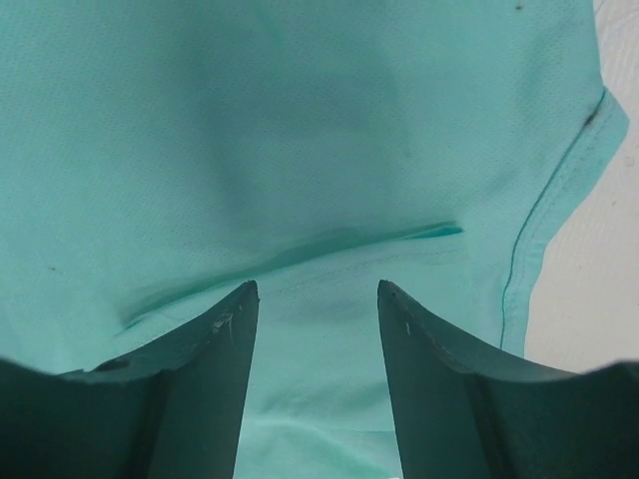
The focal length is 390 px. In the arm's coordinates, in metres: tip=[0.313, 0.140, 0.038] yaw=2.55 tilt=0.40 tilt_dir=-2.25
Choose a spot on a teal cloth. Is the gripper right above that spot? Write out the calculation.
Teal cloth: at (318, 150)
Going straight down, the gripper lands at: (316, 267)
Gap right in the picture ≈ 0.001 m
Gap up in the picture ≈ 0.049 m
Picture right, in the arm's axes = (cos(yaw), sin(yaw)) = (cos(2.55), sin(2.55)) = (-0.830, 0.558)
Picture up, in the arm's axes = (-sin(yaw), cos(yaw)) = (-0.558, -0.830)
Move = gap right × picture right + gap up × picture up = 0.001 × (-0.830, 0.558) + 0.049 × (-0.558, -0.830) = (-0.028, -0.040) m
New position = tip + move = (0.313, 0.140) + (-0.028, -0.040) = (0.285, 0.100) m
Distance to move = √((-0.028)² + (-0.040)²) = 0.049 m
Lined up (within 0.02 m)? 0.049 ≥ 0.02, so no
